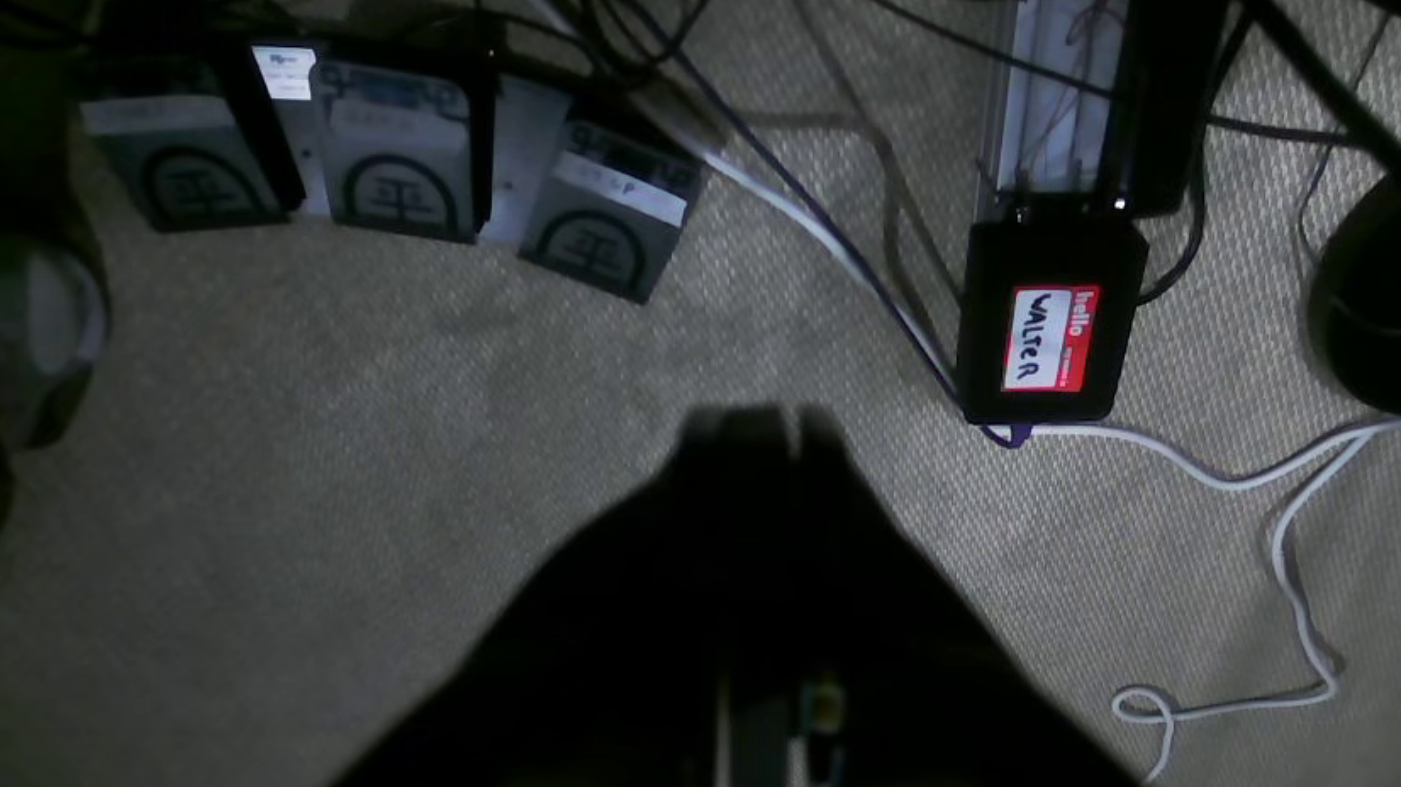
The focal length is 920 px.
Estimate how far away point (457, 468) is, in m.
0.766
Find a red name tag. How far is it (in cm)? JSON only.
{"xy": [1049, 333], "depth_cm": 58.6}
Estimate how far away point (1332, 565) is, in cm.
87.4
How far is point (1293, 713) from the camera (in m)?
0.998
